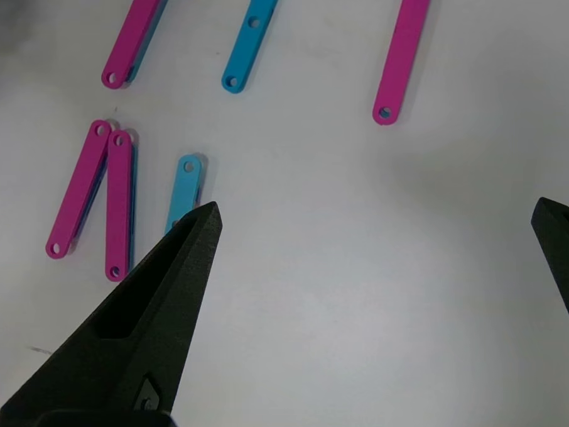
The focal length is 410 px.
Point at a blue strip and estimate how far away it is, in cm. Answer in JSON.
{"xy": [251, 24], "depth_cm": 33.1}
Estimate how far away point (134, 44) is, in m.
0.34
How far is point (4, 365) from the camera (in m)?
0.38
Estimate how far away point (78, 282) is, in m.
0.37
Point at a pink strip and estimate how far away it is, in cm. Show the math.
Pixel: (92, 155)
Opposite edges: (54, 258), (105, 121)
Apparent size = sqrt((105 - 54)^2 + (258 - 121)^2) = 146 px
Real size: about 12.9 cm
Distance from the camera = focal length * real size / apparent size = 410 * 12.9 / 146 = 36.2 cm
